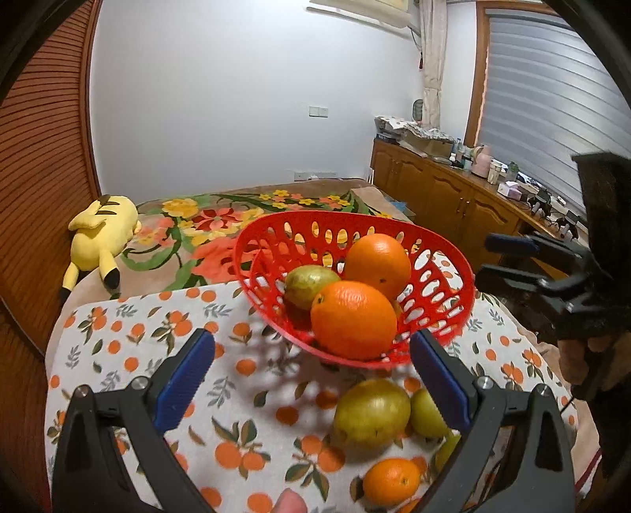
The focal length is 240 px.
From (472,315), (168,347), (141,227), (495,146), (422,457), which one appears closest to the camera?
(422,457)

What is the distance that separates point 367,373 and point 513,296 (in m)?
0.172

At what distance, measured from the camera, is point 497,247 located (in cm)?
18.3

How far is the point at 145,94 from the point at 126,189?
83.6 centimetres

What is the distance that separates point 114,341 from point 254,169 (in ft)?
6.415

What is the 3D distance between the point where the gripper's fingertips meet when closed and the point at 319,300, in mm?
84

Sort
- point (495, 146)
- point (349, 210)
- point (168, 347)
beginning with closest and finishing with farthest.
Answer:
1. point (168, 347)
2. point (349, 210)
3. point (495, 146)

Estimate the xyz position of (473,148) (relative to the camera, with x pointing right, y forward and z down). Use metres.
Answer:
(1.290, 1.478, -0.920)

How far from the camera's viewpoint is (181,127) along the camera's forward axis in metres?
1.475

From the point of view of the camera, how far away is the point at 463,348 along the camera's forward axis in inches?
10.39

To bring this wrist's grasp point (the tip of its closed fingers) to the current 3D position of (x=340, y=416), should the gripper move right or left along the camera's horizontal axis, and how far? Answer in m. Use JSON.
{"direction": "right", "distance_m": 0.021}

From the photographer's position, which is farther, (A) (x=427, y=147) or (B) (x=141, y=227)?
(A) (x=427, y=147)

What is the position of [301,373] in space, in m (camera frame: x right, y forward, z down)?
(-0.013, 0.230, 0.114)

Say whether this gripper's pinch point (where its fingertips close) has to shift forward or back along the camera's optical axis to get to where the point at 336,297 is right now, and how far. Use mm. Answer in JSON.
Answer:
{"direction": "forward", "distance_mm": 79}

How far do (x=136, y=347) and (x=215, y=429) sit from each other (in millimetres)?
138

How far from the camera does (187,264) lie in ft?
2.495

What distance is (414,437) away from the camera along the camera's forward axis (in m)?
0.173

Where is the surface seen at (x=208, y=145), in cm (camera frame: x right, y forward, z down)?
(-84.6, 166.2, -94.0)

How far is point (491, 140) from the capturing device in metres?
1.329

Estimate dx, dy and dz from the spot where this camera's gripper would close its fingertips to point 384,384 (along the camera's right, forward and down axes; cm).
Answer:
(5.7, 4.2, 6.4)

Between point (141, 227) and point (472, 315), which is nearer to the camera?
point (472, 315)

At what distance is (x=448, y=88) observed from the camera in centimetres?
146.3

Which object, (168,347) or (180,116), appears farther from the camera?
(180,116)

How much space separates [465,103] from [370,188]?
1.231 meters

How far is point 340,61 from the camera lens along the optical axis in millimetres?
1517

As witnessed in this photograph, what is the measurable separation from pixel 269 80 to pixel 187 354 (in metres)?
2.051

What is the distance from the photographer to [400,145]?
1807 millimetres
